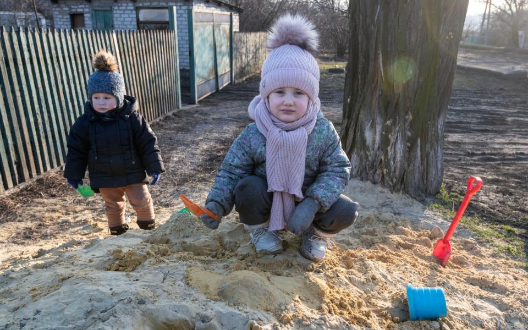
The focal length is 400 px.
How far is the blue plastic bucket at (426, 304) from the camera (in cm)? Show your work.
Opposite edges: (407, 302), (446, 302)
Physical size: about 21.0 cm
Size in the image = 446 - 407 = 39 px
Depth = focal length * physical size / size in the image = 400 * 21.0 / 39 = 215.4 cm
